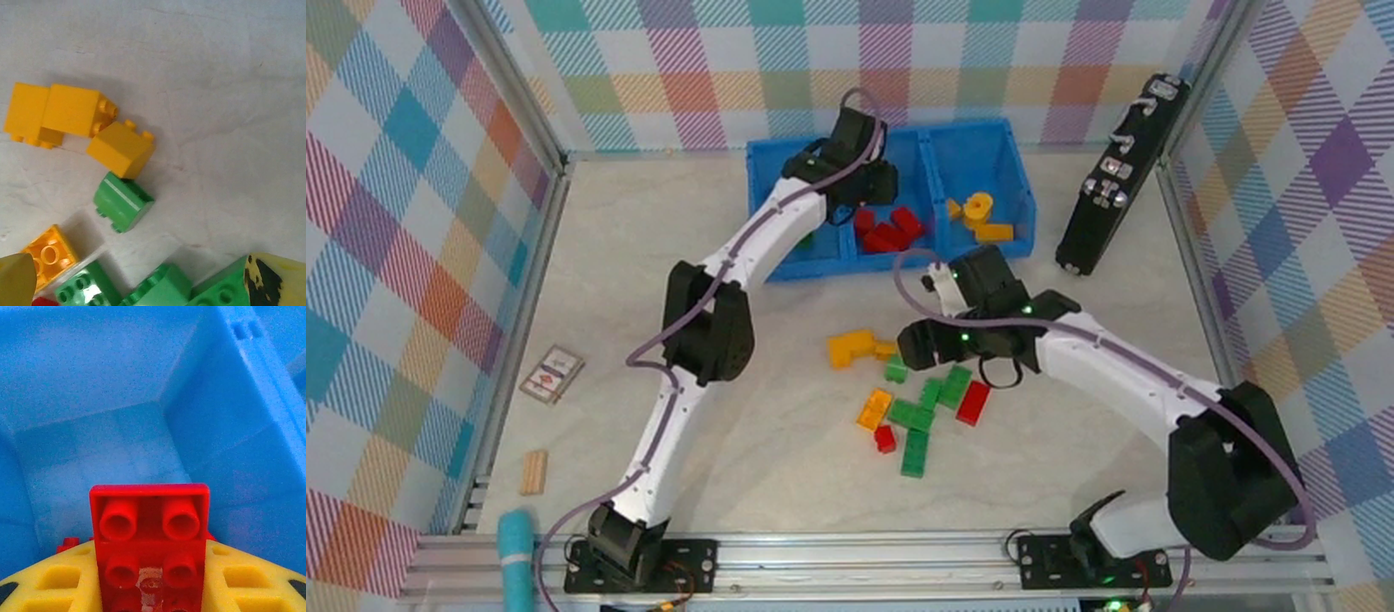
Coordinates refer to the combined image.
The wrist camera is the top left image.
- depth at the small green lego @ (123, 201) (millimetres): 170
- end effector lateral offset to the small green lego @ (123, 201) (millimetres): left: 10
